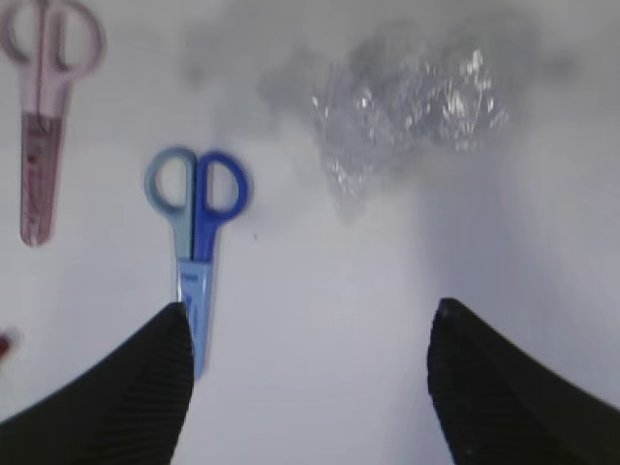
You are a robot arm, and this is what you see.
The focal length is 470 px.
The distance separating the blue-handled scissors at pixel (197, 218) from the fingertips is 14.1 cm.
